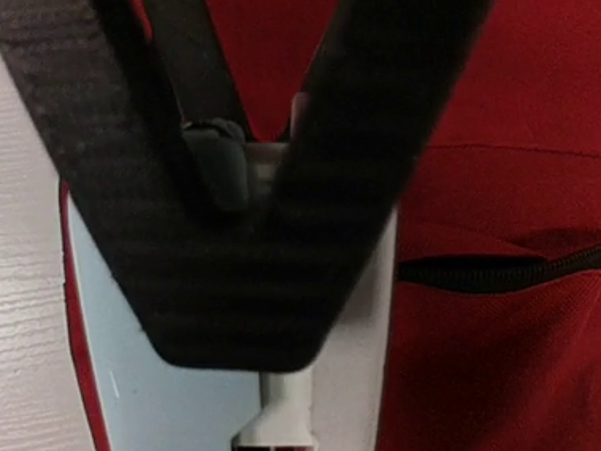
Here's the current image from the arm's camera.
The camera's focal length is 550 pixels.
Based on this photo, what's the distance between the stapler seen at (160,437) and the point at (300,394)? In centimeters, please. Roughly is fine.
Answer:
2 centimetres
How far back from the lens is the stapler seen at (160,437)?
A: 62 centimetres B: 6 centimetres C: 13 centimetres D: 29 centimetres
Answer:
B
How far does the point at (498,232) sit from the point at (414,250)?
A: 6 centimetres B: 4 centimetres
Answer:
A
